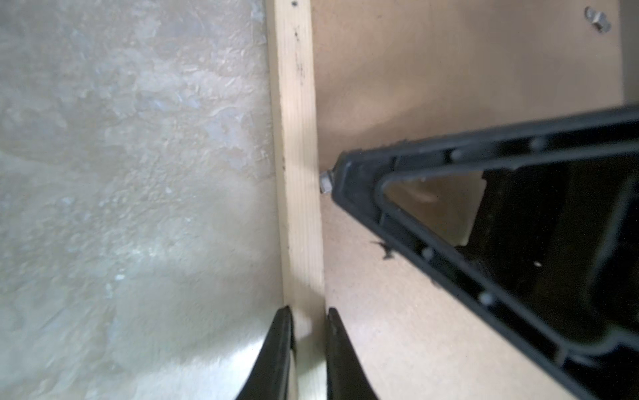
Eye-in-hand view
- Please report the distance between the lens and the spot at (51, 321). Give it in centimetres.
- 8.3 centimetres
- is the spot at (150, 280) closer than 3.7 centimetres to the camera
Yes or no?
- no
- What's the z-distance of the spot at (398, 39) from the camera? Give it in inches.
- 4.3 inches
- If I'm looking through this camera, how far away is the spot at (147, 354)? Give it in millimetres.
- 92 millimetres
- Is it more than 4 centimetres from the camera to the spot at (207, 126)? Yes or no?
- yes
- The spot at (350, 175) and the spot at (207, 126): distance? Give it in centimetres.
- 6.4 centimetres
